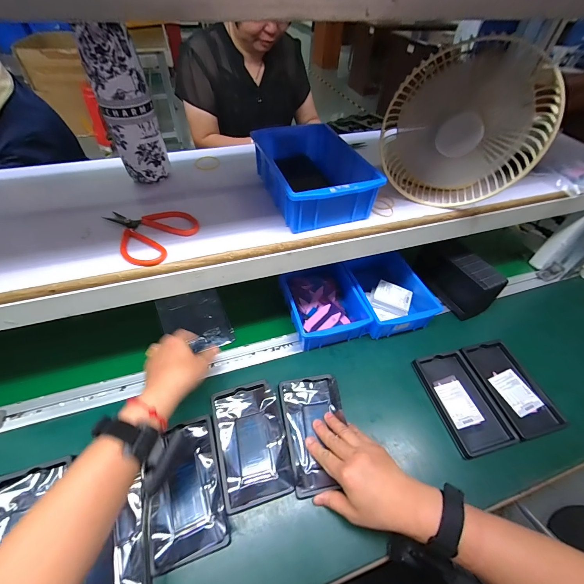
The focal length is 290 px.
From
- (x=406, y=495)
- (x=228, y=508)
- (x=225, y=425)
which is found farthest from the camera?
(x=225, y=425)

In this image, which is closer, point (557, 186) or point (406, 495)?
point (406, 495)

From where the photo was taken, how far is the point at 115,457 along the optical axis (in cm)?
29.2

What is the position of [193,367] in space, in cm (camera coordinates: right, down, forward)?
(-13.2, 10.1, 38.9)

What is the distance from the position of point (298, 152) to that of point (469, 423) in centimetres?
52.2

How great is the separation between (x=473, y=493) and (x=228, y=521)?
0.337 meters

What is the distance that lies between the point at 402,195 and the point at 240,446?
0.453 meters

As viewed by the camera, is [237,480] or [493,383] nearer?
[237,480]

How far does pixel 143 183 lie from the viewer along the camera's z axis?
453 mm

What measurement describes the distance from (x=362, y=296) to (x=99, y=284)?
0.410 m

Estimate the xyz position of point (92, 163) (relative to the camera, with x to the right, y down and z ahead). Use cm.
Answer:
(-39.2, -25.3, 56.8)

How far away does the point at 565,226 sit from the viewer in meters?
0.626

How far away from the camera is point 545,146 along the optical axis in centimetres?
35.4

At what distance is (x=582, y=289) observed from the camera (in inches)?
27.37

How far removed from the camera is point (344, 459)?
14.68 inches

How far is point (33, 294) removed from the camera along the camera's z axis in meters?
0.315

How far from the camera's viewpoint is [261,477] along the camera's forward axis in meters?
0.395

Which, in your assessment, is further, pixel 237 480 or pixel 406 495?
pixel 237 480

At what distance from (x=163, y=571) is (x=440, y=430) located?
410 millimetres

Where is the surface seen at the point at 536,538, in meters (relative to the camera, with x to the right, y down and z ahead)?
(0.260, 0.262, 0.307)

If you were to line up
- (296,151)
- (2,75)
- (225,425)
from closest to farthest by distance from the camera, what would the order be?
(225,425) < (296,151) < (2,75)

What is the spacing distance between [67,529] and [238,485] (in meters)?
0.198

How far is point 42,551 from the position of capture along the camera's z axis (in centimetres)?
22.7
